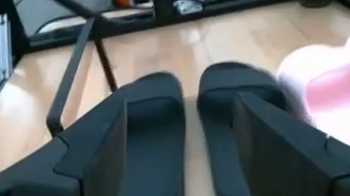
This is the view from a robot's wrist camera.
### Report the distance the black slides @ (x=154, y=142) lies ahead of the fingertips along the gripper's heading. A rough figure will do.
That'd be 22 centimeters.

